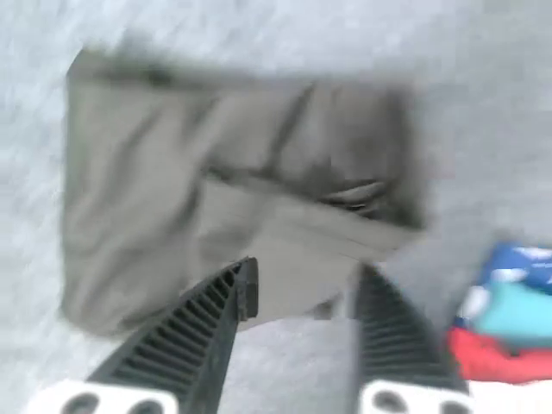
### I'm checking: the olive shirt at column 216, row 198 further than 0.5 metres from the camera? True or false?
false

### Identify whichever of the point at column 253, row 209 and the point at column 237, row 302 lies farther from the camera.
the point at column 253, row 209

### If you measured straight from the point at column 253, row 209 to the olive shirt at column 216, row 198 with a ruler, what would you get?
around 0.022 metres

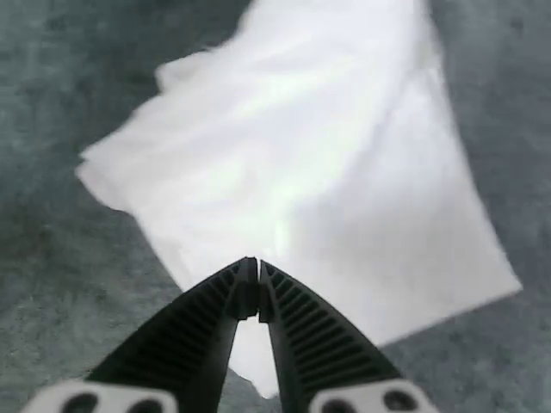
### I'm checking: the white shirt at column 301, row 172 further than 0.1 metres from the camera? True or false?
true

### Identify whichever of the point at column 440, row 256 and the point at column 94, row 146 lies farther from the camera.
the point at column 440, row 256

### If you measured straight from the point at column 264, row 143 to the white shirt at column 301, row 172 with a ruler, what would you get?
around 0.023 metres

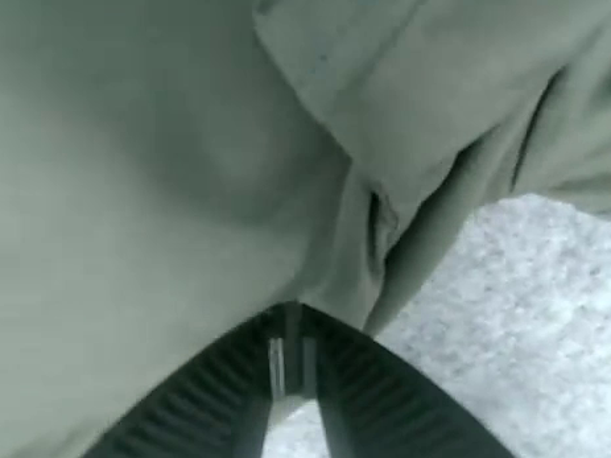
### I'm checking: the point at column 50, row 108 further than 0.2 metres from the camera? True or false?
false

### Identify whichever of the point at column 578, row 283 and the olive shirt at column 114, row 97 lies farther from the camera.
the point at column 578, row 283

### If you measured straight from the point at column 498, row 456 to the olive shirt at column 114, row 97 with a ruler, what would you get?
around 0.093 metres

